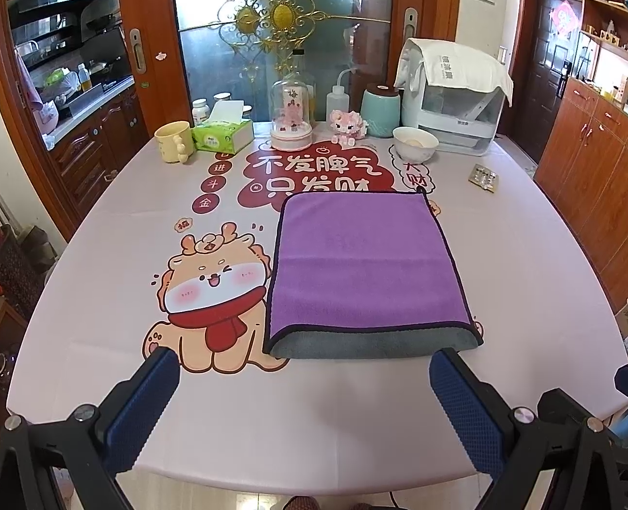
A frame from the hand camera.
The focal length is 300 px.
### For the log: distance between the spot at (537,237) and the yellow mug seen at (175,143), in cm?
85.1

### Estimate how far from the lens the spot at (263,352) is. Report lengths in cm.
34.5

### depth check: the spot at (537,237) beyond the covered appliance seen at (454,92)?
nope

### the depth at the spot at (266,489), in cm?
24.7

